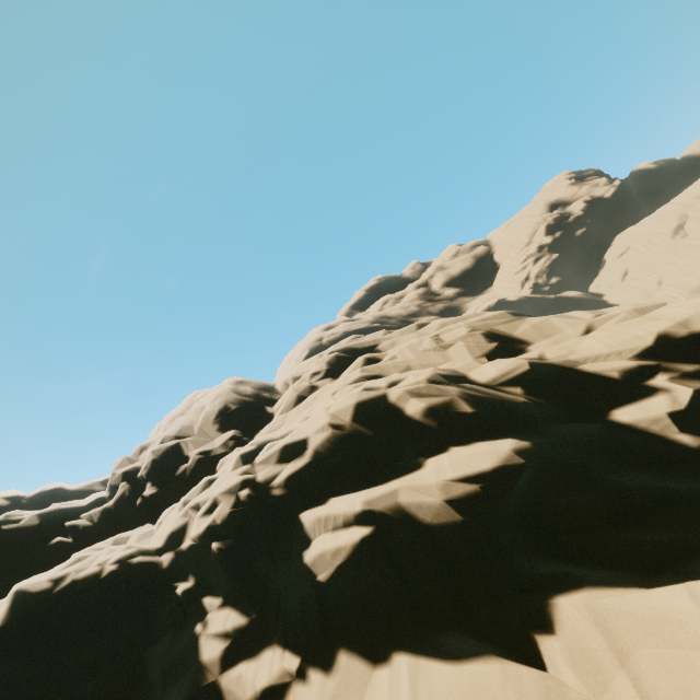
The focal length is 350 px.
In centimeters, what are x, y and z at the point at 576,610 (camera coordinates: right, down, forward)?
(348, 400, 536)

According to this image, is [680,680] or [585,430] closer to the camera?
[680,680]

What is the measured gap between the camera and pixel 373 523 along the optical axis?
7.61m

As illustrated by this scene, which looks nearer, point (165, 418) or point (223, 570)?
point (223, 570)

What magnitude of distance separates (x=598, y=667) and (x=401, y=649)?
129 inches

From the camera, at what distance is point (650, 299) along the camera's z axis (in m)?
47.2

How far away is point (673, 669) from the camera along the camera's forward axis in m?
4.25

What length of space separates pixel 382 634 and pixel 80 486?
168ft

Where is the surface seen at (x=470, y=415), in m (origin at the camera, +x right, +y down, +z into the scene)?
(3.05, 1.64, 8.84)

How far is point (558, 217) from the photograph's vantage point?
6681 cm

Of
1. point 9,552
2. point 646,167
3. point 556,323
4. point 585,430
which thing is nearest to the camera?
point 585,430

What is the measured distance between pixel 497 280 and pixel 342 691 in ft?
248

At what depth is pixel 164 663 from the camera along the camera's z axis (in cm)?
886

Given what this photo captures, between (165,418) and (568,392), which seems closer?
(568,392)

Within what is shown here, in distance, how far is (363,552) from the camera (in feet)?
24.3

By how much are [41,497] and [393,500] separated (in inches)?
1978

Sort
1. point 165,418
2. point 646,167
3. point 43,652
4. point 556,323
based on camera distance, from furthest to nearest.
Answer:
point 646,167
point 165,418
point 556,323
point 43,652

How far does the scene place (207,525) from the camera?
10.3 m

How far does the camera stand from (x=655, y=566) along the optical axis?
562 cm

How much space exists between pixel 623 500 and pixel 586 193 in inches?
3202

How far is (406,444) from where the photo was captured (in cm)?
949

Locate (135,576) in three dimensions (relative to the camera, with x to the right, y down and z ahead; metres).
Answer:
(-6.55, 6.92, 10.67)

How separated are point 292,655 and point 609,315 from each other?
1342 centimetres
